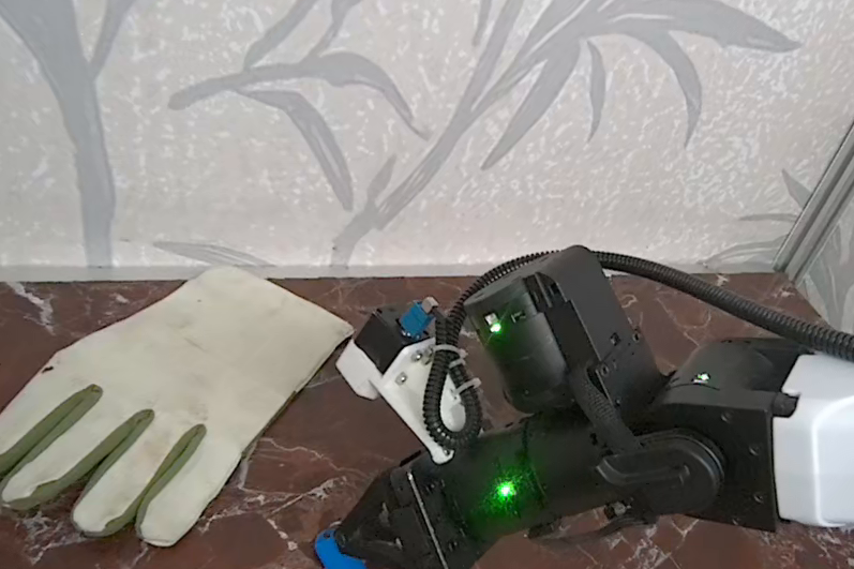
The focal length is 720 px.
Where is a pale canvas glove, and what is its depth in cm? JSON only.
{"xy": [144, 409], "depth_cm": 48.2}
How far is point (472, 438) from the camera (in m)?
0.41
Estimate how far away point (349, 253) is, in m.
0.71
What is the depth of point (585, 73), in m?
0.69
